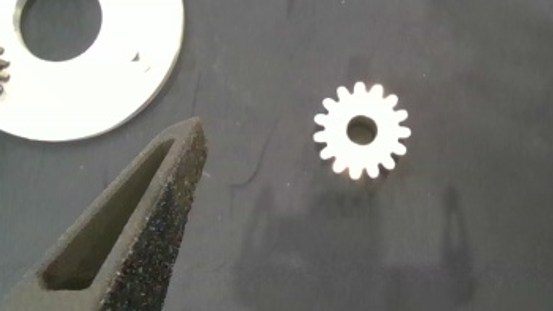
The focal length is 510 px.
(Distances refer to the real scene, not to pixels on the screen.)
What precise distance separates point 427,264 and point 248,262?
0.100 m

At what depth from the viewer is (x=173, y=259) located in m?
0.110

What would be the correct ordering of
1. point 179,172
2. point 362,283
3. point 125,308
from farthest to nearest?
point 362,283
point 179,172
point 125,308

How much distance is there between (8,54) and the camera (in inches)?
12.15

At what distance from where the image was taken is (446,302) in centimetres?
27.6

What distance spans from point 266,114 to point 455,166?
112mm

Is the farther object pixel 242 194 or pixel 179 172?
pixel 242 194

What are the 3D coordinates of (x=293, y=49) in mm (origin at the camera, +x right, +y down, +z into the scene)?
(11, -61, 298)

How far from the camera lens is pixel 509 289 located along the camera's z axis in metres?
0.271

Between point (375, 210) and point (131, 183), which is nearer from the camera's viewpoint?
point (131, 183)

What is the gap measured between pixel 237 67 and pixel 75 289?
0.225m

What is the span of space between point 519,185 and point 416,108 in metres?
0.074

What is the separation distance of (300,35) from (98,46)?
112mm

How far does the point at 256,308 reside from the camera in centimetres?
28.9

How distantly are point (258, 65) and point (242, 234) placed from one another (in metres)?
0.096

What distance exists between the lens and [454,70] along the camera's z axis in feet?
0.935

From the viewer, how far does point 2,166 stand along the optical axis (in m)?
0.314

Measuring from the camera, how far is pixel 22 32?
1.041 feet

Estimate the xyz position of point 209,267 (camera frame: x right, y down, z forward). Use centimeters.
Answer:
(-3.6, 6.3, 29.4)

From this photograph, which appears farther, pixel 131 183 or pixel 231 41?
pixel 231 41

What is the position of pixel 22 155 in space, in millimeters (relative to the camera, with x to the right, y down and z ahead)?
(-140, 0, 313)

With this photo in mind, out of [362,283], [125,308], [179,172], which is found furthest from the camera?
[362,283]

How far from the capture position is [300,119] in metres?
0.294
